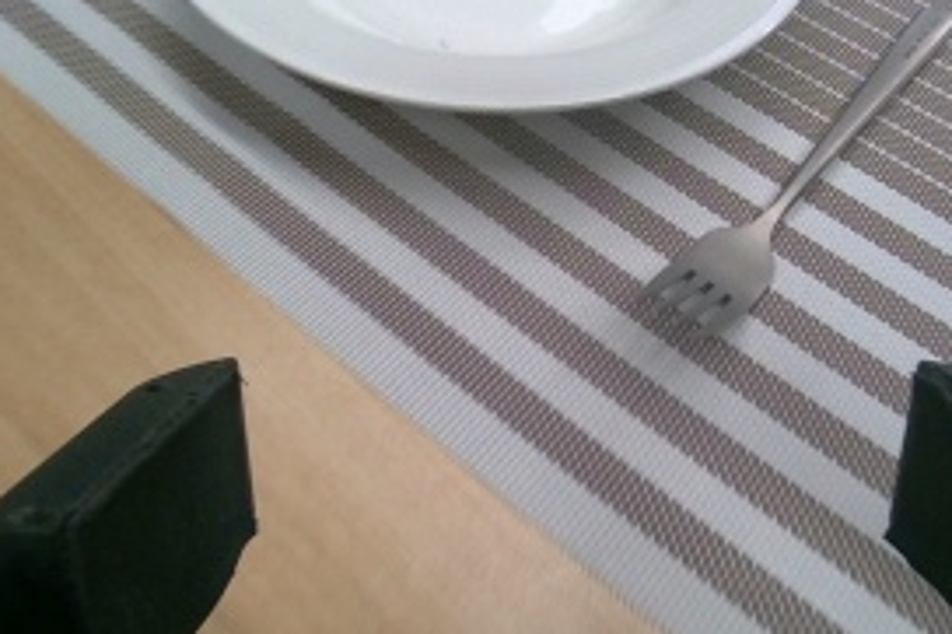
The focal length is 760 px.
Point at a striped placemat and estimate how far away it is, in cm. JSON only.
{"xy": [456, 239], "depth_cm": 21.3}
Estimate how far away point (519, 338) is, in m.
0.199
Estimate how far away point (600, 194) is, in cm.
22.3
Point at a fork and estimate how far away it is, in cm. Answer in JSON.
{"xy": [712, 281], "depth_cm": 20.8}
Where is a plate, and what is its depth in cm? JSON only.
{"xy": [474, 22], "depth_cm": 24.6}
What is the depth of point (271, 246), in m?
0.209
